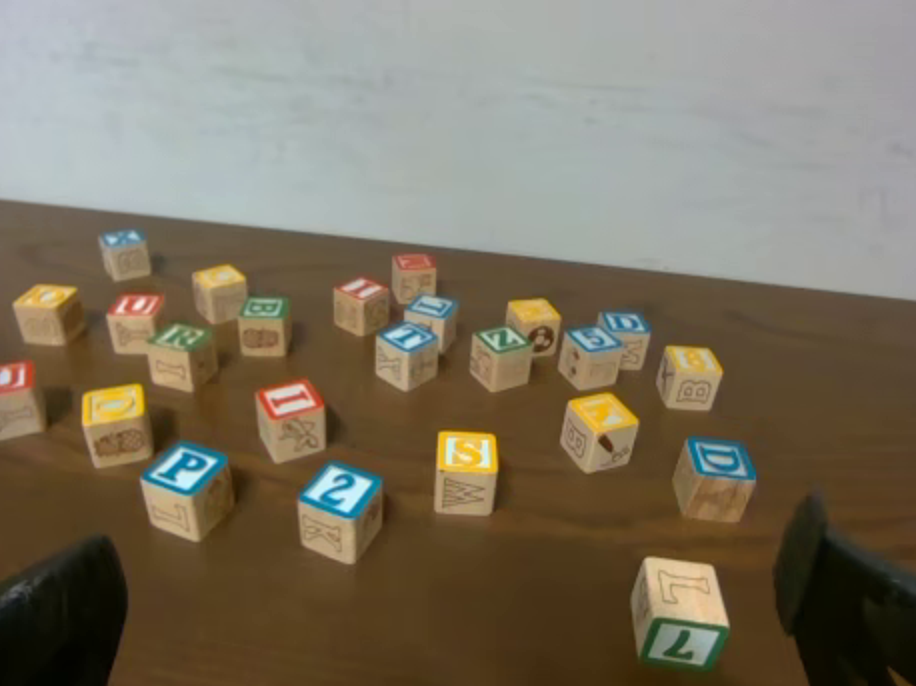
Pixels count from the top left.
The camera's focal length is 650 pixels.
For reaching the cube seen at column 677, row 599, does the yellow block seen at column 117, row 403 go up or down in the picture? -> down
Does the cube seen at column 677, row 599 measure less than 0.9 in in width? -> no
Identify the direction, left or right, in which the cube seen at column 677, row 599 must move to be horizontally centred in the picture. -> left
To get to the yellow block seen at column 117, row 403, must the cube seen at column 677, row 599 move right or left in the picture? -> left
